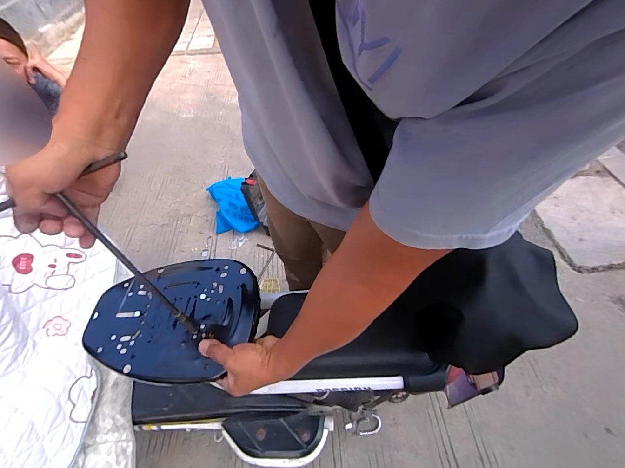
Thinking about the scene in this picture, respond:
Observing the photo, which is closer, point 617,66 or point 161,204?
point 617,66

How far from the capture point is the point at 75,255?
838 millimetres

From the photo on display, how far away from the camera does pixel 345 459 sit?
92.9 cm

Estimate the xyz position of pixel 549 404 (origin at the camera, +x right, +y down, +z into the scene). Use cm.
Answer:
(79.8, 57.3, 100.6)

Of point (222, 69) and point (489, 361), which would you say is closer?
point (489, 361)

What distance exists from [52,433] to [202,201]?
3.981ft

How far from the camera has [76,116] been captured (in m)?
0.307

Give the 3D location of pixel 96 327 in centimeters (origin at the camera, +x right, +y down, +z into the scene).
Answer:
(-37.7, 16.4, 52.3)

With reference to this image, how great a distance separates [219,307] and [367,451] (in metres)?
0.768

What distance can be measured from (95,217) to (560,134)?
464 millimetres

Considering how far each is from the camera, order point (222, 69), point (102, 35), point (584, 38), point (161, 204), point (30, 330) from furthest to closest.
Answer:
point (222, 69) > point (161, 204) > point (30, 330) > point (102, 35) > point (584, 38)

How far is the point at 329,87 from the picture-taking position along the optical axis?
24.3cm

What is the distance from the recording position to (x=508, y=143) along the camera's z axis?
174mm

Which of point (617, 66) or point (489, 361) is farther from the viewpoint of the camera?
point (489, 361)

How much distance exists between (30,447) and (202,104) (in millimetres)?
2128

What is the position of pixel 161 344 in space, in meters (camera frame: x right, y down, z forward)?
(-0.253, 0.186, 0.501)

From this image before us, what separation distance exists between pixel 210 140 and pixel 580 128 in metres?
2.072

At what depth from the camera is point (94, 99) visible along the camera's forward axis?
0.315 meters

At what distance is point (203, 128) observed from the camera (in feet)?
6.609

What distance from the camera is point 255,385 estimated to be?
1.471 feet

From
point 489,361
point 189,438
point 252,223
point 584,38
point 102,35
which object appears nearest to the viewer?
point 584,38

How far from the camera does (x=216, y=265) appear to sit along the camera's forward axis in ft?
1.896

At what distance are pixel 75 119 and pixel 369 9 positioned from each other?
31.6cm
